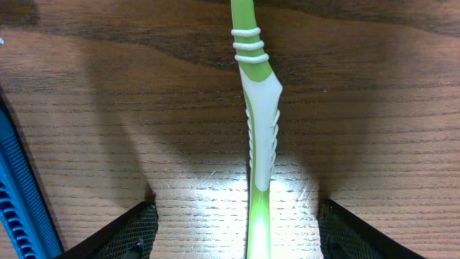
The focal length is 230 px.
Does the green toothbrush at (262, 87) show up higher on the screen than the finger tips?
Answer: Yes.
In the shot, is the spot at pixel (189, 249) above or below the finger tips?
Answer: Below.
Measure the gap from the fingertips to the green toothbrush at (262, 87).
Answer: Approximately 5.5 cm.
